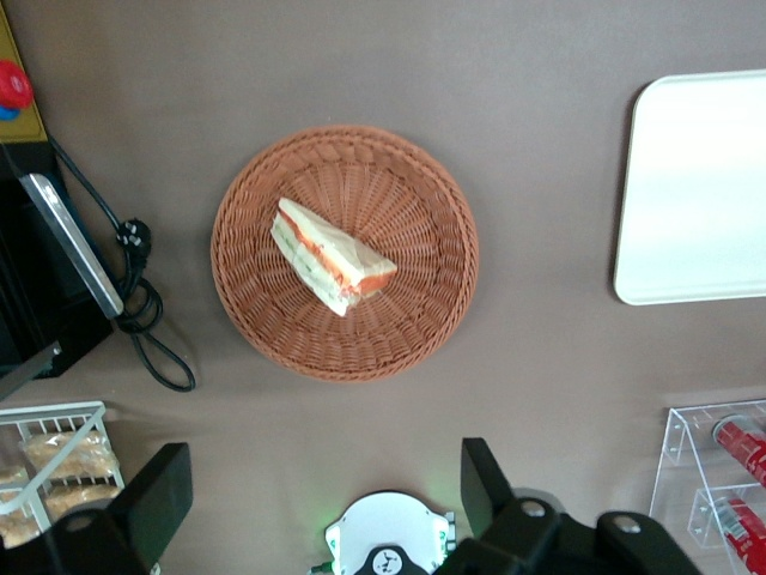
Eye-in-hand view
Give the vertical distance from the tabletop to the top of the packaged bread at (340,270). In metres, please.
About 0.128 m.

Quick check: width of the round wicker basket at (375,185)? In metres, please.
About 0.288 m.

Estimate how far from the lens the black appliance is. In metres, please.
About 0.465 m.

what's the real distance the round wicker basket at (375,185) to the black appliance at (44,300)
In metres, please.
About 0.360 m.

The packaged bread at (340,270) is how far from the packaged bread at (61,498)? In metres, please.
About 0.537 m.

